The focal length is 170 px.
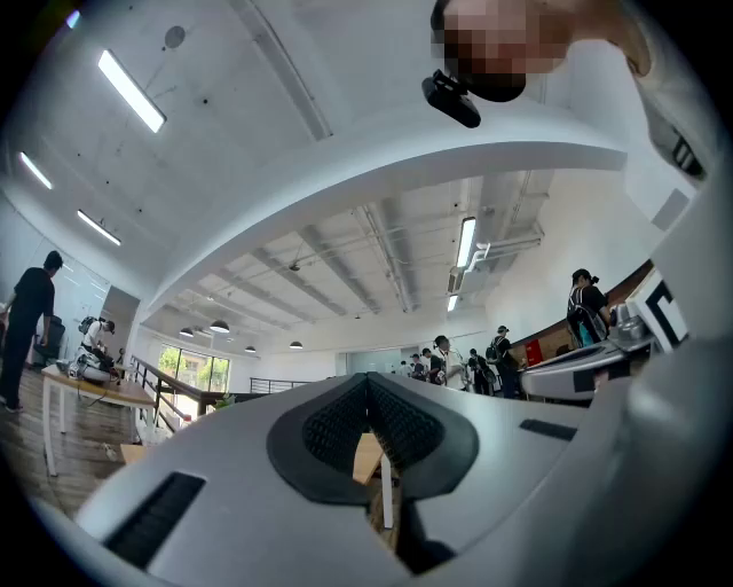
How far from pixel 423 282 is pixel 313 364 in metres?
5.159

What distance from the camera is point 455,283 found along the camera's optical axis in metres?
3.479

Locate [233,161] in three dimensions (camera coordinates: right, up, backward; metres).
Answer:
(-1.897, 1.884, -1.799)

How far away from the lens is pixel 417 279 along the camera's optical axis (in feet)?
14.929

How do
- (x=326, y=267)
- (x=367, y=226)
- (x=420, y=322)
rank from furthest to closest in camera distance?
(x=420, y=322), (x=326, y=267), (x=367, y=226)

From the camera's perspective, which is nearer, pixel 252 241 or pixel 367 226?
pixel 252 241

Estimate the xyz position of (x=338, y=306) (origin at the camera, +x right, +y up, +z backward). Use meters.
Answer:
(-0.989, -0.611, -6.618)

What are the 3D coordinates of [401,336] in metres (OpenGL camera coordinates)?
(1.374, -1.683, -6.193)

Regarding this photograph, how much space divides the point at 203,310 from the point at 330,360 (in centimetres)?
544.1

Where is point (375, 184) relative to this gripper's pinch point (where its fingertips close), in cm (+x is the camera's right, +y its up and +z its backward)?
(5.8, 69.6, -83.5)

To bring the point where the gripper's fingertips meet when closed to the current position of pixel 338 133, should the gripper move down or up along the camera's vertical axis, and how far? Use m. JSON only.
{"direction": "up", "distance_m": 1.849}

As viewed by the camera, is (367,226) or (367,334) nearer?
(367,226)

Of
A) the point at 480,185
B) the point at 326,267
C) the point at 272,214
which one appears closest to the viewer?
the point at 272,214

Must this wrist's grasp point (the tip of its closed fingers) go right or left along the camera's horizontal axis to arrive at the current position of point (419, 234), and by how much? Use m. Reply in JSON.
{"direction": "right", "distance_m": 1.044}

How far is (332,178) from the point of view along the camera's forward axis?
3.239 feet

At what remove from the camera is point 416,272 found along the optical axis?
426.6 cm

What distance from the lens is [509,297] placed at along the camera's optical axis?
3.912m

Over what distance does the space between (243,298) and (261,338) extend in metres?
3.298

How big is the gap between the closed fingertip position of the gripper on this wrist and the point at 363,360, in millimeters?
6852

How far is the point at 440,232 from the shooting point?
3.024m

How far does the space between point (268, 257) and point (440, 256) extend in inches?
158.88

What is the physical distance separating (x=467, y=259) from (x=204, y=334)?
899.1 centimetres

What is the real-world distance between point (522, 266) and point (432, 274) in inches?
88.34

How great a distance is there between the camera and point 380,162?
884mm

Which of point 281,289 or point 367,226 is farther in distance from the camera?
point 281,289

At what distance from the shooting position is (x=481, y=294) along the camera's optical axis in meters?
5.150

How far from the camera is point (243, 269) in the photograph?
4131 millimetres
